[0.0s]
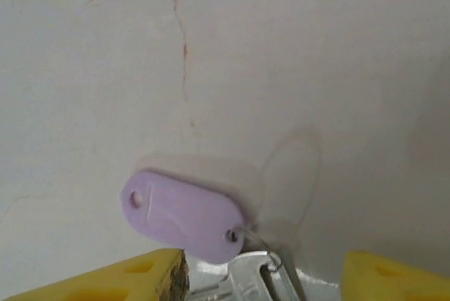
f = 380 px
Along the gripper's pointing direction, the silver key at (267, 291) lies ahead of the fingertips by 13 mm.
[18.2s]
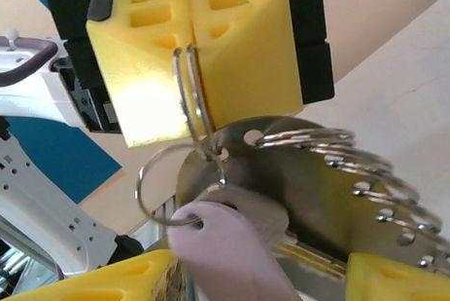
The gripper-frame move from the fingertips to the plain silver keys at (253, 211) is 3 mm left, 23 mm up and 7 mm back.
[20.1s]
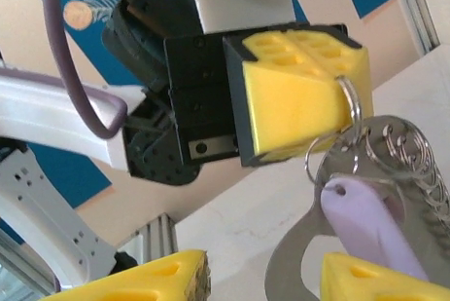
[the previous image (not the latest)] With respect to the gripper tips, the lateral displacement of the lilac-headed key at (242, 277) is 5 mm left.
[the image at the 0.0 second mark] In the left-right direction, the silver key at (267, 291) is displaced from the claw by 1 mm right.
